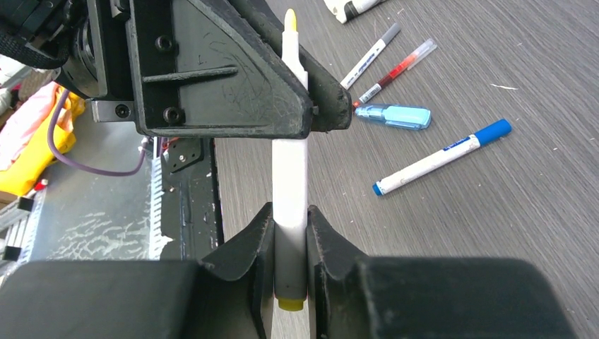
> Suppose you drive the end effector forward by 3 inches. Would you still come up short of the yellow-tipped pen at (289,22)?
nope
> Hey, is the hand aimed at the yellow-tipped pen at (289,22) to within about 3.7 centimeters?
nope
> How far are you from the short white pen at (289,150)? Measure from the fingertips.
4.7 centimeters
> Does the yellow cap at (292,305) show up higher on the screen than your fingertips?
nope
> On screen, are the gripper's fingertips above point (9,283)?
yep
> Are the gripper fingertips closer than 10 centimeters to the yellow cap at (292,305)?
yep
